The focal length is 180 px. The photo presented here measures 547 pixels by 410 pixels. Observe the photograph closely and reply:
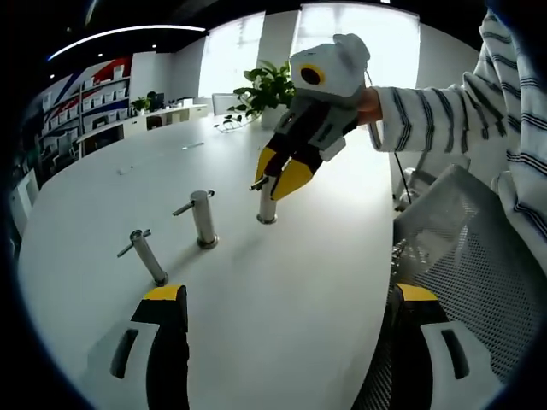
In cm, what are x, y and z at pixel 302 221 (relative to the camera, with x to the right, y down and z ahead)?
(2.5, 2.0, 25.9)

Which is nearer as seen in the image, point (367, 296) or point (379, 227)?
point (367, 296)

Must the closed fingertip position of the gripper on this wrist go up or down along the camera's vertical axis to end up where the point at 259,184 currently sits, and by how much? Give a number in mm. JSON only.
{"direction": "up", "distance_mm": 82}

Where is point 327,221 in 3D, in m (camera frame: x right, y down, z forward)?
(0.063, 0.020, 0.265)

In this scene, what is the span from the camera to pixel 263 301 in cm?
15.1

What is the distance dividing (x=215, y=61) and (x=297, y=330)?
14.110ft

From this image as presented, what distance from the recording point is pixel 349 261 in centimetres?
20.5

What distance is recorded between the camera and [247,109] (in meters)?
0.701

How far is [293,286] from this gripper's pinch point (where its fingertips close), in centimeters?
5.9

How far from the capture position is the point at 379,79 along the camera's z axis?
1.605 meters

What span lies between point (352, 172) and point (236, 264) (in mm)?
390

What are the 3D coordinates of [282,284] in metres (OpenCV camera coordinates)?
(-0.003, 0.077, 0.171)

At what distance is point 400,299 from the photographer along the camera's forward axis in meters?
0.082

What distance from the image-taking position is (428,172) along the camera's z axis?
103.1cm

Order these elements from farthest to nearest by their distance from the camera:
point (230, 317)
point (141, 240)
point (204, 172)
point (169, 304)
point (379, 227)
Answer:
point (204, 172) > point (379, 227) > point (230, 317) > point (141, 240) > point (169, 304)

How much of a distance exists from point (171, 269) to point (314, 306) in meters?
0.154

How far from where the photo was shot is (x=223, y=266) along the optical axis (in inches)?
6.96

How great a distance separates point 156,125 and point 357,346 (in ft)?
14.242

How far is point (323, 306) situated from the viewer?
15.4cm

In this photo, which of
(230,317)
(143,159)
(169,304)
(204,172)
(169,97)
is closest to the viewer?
(169,304)

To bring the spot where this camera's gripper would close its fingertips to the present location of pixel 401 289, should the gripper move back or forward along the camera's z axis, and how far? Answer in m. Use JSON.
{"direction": "back", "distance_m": 0.024}

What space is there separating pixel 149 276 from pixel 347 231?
0.266 m

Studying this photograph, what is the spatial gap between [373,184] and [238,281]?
0.391m

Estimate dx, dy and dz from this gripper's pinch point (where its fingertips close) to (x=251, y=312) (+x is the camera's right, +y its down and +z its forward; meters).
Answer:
(-0.034, 0.035, 0.025)

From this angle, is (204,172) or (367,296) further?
(204,172)

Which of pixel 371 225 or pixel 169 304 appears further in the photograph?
pixel 371 225

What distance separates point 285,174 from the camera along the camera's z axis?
0.183 metres
